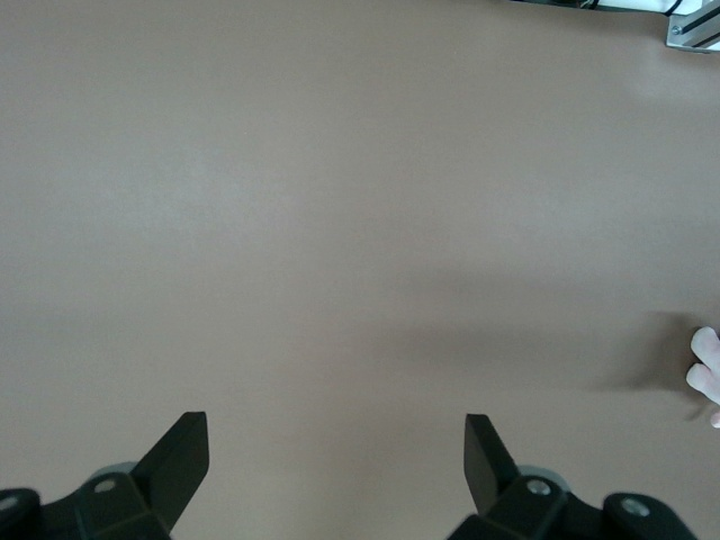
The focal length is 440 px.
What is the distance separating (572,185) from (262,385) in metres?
0.524

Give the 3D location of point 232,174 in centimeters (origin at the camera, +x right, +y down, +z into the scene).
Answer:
(-17.7, -13.5, 58.7)

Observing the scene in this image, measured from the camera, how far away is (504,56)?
1.959 ft

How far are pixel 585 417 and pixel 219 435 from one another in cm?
53.9

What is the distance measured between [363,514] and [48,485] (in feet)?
1.467

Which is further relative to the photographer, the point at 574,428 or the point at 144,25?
the point at 574,428

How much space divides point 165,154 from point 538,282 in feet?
1.793

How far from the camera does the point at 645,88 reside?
2.014 feet

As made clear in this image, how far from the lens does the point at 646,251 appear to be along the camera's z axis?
0.635 meters

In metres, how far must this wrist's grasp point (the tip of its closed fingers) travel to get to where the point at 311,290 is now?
0.450

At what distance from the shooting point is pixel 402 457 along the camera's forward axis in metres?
0.637

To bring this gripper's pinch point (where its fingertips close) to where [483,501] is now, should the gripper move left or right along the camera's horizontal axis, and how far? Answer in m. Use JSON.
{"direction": "right", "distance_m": 0.045}

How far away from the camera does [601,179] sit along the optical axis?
621 millimetres

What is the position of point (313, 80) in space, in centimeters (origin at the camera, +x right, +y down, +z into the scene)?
(-6.7, -26.1, 58.3)

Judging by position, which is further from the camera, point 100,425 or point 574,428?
point 574,428

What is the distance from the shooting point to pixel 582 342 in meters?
0.640

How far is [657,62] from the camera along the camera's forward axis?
612 millimetres

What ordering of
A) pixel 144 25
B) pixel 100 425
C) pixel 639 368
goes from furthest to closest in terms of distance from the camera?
pixel 639 368 → pixel 100 425 → pixel 144 25

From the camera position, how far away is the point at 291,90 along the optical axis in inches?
22.94

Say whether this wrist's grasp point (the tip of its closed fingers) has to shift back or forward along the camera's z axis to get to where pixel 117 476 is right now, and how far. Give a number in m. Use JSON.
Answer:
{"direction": "back", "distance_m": 0.050}

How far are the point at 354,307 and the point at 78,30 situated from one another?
1.675 ft

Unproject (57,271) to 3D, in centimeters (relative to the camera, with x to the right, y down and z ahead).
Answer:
(-41.2, -0.4, 58.3)

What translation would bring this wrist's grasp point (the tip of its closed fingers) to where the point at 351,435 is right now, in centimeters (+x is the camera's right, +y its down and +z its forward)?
(-0.7, 17.1, 46.5)

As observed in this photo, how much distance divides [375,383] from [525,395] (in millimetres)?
225

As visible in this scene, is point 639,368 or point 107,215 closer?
point 107,215

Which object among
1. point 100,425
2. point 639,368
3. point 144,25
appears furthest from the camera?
point 639,368

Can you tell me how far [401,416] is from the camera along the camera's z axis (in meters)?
0.632
